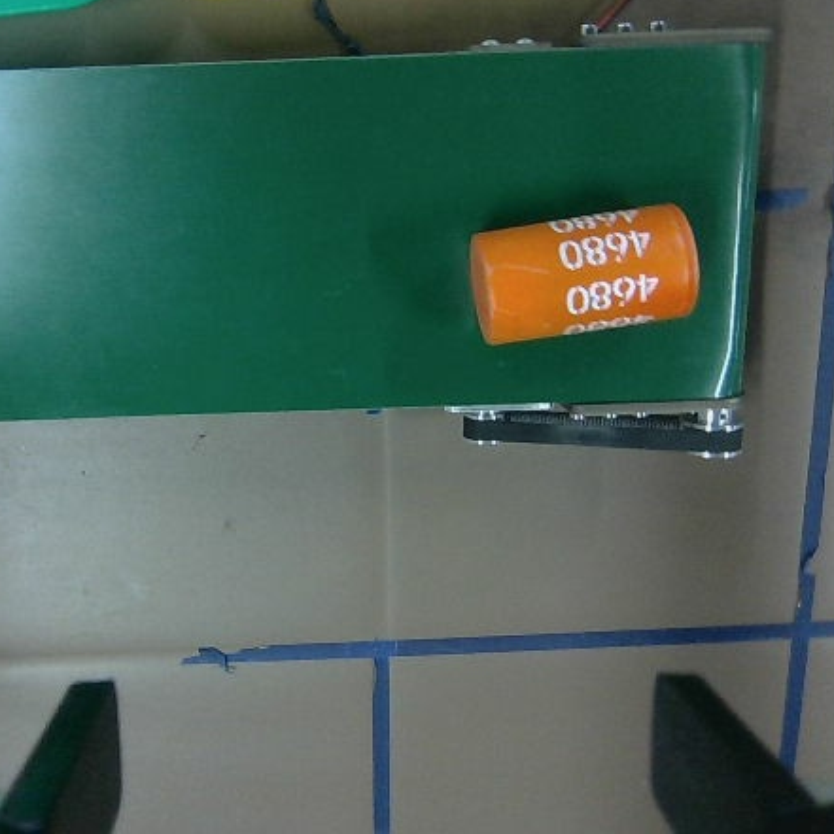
Prompt: How far should you strafe to line up with the orange cylinder at (x=621, y=267)?
Response: 11.1 centimetres right

Prompt: Along the tool's pointing axis, how far past the tip is the orange cylinder at (x=621, y=267)?
Response: 20.2 centimetres

Prompt: The orange cylinder at (x=621, y=267): does the gripper go up or down in its camera picture to point straight at it?
Response: up

